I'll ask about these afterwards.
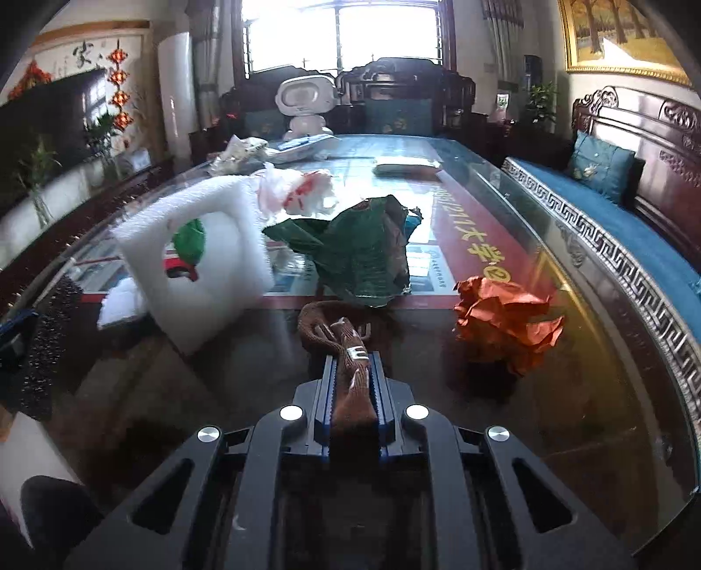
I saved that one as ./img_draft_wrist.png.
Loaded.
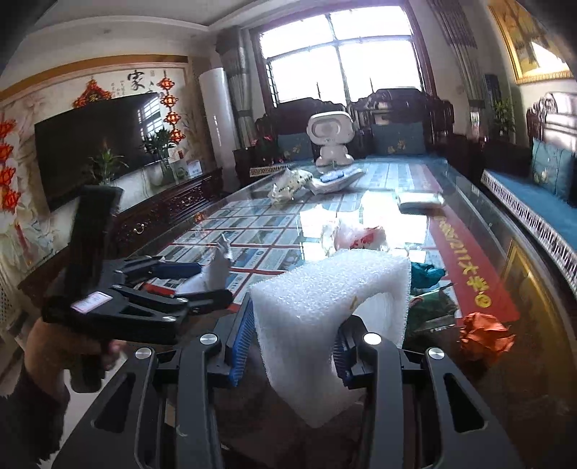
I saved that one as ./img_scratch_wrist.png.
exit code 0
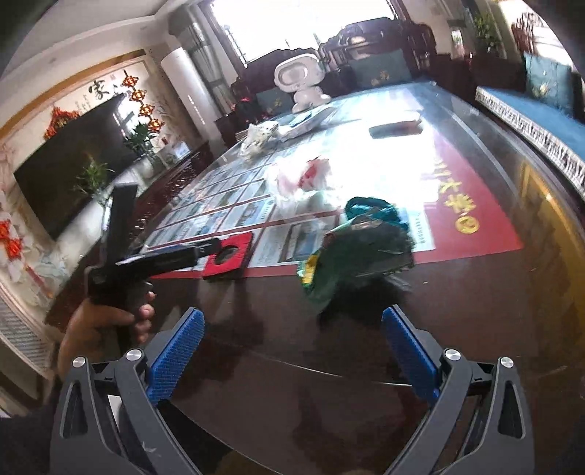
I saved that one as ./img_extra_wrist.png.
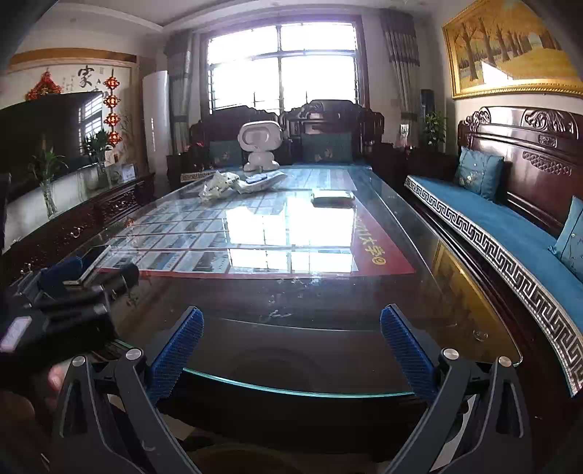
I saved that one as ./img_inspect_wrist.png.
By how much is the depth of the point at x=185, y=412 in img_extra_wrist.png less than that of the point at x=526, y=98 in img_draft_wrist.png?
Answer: 1082 mm
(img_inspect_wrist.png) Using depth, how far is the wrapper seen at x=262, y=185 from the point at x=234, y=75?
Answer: Around 2327 mm
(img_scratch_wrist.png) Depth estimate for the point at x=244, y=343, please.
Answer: Around 89 mm
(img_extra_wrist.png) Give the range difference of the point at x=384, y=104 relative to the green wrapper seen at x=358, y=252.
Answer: Around 442 mm
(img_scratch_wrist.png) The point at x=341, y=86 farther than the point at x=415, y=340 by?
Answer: Around 1751 mm
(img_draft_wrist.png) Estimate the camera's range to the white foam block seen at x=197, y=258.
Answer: Around 128 mm
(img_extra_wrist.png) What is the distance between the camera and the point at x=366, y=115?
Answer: Around 548 mm
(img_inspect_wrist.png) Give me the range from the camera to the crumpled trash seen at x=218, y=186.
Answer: Around 715 mm
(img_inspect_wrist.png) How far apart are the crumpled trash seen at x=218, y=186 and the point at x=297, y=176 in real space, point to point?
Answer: Around 435 mm
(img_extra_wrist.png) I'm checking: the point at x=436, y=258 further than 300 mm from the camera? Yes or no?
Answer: No
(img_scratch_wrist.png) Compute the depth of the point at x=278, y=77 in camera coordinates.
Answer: Around 2161 mm
